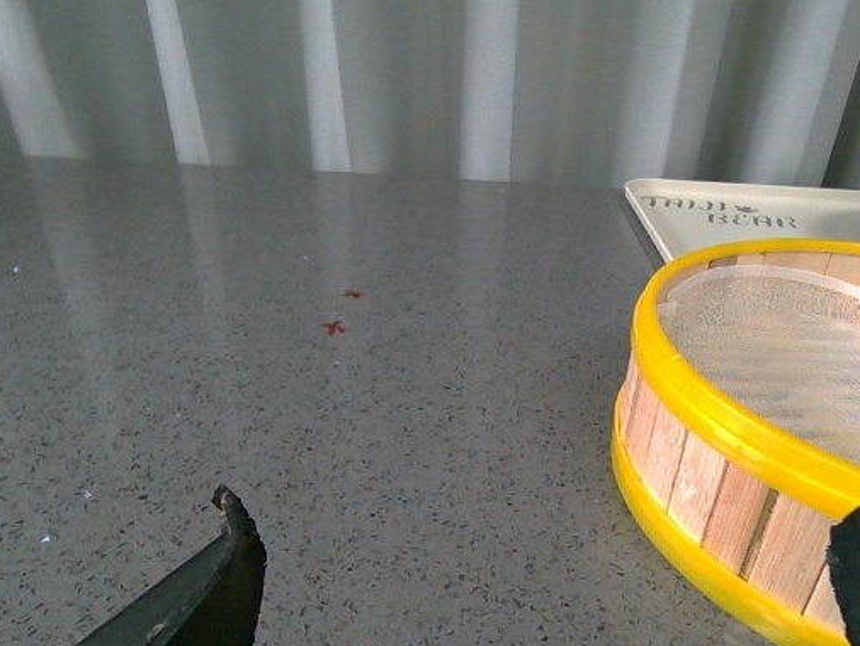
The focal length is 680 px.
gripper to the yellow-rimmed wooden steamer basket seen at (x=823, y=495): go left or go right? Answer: With respect to the fingers, the yellow-rimmed wooden steamer basket seen at (x=823, y=495) is located on the right.
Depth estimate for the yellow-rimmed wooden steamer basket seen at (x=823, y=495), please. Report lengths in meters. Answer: The camera sees the yellow-rimmed wooden steamer basket seen at (x=823, y=495) at a depth of 0.185 meters.
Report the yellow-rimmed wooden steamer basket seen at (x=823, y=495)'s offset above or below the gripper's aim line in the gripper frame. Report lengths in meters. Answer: In the gripper's frame, the vertical correction needed to align with the yellow-rimmed wooden steamer basket seen at (x=823, y=495) is 0.047 meters down.
